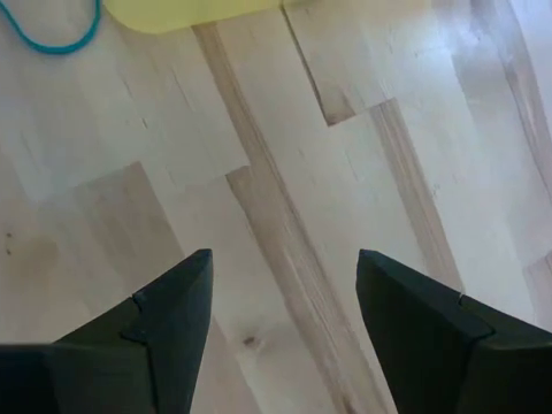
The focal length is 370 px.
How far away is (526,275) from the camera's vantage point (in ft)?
0.77

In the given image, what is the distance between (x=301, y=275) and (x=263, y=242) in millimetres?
25

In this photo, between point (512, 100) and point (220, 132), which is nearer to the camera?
point (220, 132)

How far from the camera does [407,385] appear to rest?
0.09m

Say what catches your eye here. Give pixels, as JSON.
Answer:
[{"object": "teal band", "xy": [52, 33]}]

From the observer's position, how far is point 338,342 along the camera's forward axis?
0.19m

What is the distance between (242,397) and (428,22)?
0.699 ft

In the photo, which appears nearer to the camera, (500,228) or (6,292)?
(6,292)

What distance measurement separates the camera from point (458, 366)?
0.07 meters

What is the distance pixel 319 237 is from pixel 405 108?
0.08 metres

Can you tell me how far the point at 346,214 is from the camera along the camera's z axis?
0.19 m

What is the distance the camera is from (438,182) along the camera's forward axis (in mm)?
209

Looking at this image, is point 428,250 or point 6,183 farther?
point 428,250

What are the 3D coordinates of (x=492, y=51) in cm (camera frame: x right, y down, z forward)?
(12.5, -9.0, 22.2)

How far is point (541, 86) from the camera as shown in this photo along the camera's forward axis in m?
0.24

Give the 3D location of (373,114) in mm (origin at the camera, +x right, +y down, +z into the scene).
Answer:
(49, -47, 193)

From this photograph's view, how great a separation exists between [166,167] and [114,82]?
40 millimetres

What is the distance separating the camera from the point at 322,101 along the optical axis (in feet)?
0.60
